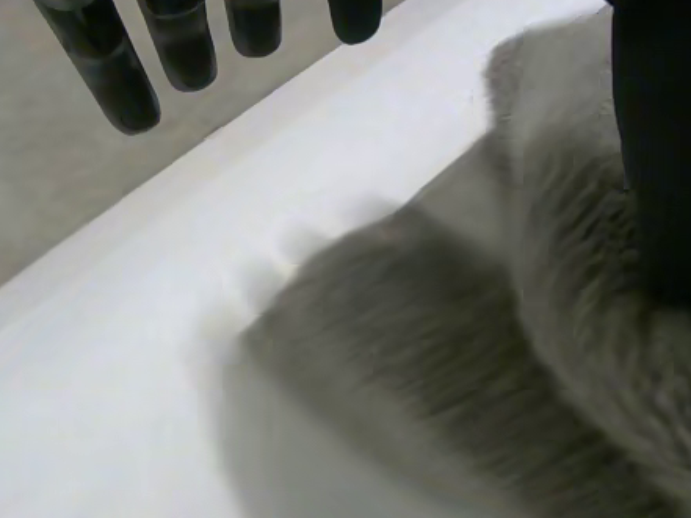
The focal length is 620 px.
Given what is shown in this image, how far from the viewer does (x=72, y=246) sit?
1.711 feet

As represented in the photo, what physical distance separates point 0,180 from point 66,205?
0.054 meters

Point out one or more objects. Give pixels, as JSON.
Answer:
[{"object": "towel", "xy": [655, 421]}]

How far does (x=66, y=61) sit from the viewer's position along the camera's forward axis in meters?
0.528

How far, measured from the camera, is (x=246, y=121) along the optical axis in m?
0.554

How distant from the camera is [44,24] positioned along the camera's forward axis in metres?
0.514

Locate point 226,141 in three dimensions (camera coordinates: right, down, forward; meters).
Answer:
(-0.100, -0.100, 0.528)

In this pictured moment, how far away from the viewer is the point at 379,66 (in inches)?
18.58

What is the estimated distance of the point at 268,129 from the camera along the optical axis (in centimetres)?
49.3

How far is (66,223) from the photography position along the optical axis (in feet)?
1.847

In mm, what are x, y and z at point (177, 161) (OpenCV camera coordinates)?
(-151, -88, 563)

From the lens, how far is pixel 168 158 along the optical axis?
1.897 feet
